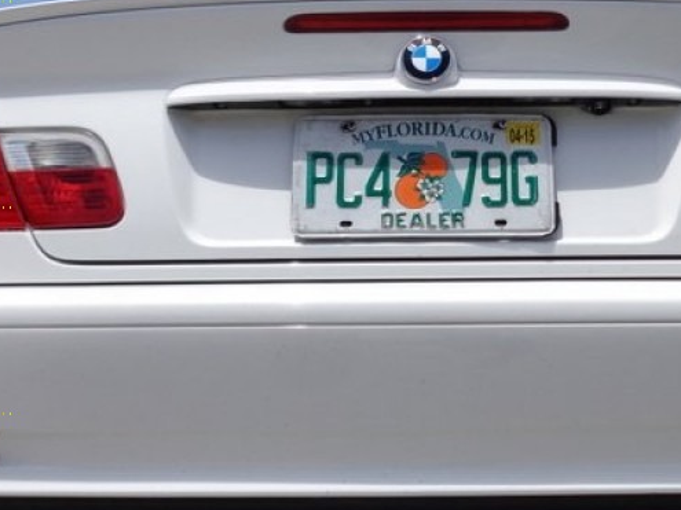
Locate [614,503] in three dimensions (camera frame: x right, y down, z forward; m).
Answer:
(0.48, 0.44, 1.97)

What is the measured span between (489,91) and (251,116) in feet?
1.48

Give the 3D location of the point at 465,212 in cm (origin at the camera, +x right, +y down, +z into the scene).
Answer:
(23, -8, 210)

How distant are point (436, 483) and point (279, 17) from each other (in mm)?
910

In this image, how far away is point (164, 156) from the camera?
2.16 metres

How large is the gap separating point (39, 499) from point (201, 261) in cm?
50

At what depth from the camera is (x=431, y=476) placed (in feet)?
6.53

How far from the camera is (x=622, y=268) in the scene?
204cm

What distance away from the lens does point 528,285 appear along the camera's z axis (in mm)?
2022

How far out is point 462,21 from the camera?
2.15 m

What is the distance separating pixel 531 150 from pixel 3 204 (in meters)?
0.99

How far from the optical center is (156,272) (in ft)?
6.88

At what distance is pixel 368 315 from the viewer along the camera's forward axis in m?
1.98

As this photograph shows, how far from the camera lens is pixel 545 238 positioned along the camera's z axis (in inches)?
81.5

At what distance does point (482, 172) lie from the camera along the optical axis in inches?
83.3

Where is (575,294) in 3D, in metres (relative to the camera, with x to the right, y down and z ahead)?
(0.42, 0.07, 1.98)

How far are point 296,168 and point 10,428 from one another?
0.69 metres

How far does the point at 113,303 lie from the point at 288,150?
0.43 metres
